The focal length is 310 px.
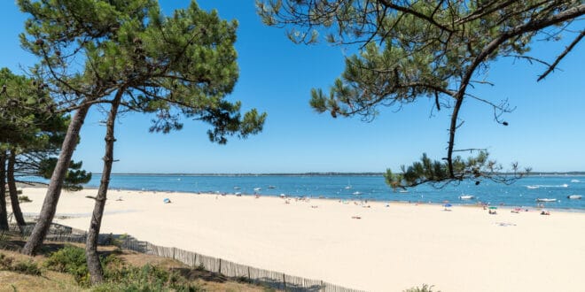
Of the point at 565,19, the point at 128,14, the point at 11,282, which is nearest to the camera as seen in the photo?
the point at 565,19

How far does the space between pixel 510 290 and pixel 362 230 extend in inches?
498

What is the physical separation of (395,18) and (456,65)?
1013mm

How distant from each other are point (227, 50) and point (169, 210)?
107 ft

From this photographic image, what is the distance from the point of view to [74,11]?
217 inches

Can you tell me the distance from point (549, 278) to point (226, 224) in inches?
790

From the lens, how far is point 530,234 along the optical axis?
21.3m

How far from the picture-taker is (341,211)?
35406 millimetres

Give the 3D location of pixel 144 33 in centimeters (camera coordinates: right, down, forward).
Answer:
(-239, -183, 505)

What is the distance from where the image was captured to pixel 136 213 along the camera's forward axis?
101 ft

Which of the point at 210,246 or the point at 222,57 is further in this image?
the point at 210,246

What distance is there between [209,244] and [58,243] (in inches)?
304

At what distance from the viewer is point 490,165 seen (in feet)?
12.5

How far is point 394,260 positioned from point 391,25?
12817 mm

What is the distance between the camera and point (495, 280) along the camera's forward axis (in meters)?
11.5

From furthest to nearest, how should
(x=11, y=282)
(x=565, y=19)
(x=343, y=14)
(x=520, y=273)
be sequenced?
(x=520, y=273) > (x=11, y=282) > (x=343, y=14) > (x=565, y=19)

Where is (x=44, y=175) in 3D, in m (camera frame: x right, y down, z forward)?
(-9.03, 1.08, 11.38)

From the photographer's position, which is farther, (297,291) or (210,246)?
(210,246)

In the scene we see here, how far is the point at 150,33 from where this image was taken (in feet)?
16.7

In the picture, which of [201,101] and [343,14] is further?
[201,101]

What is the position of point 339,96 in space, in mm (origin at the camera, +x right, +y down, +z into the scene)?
(693, -732, 4562)

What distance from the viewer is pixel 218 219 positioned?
28375mm

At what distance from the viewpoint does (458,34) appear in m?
3.69
